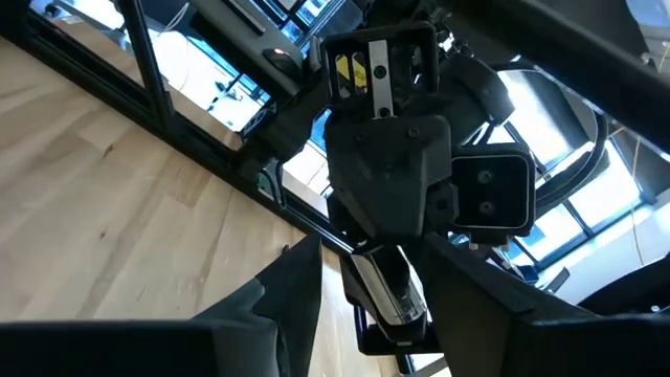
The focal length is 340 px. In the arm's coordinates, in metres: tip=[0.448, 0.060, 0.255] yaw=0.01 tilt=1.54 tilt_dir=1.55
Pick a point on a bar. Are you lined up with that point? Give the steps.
Bar: at (393, 288)
Where the gripper would land if it went straight down: (374, 247)
Error right in the picture ≈ 0.019 m
Error up in the picture ≈ 0.005 m, after correcting for the viewing angle (in raw pixels, the point is below the landing spot)
Picture right, in the arm's axes = (cos(yaw), sin(yaw)) = (cos(0.01), sin(0.01)) = (1.000, 0.010)
Picture up, in the arm's axes = (-sin(yaw), cos(yaw)) = (-0.010, 1.000)
Move = error right × picture right + error up × picture up = 0.019 × (1.000, 0.010) + 0.005 × (-0.010, 1.000) = (0.019, 0.005) m
Goal = tip + move = (0.448, 0.060) + (0.019, 0.005) = (0.467, 0.065) m
Length of the move = √(0.019² + 0.005²) = 0.01965 m
Lined up (within 0.02 m)? 0.01965 < 0.02, so yes
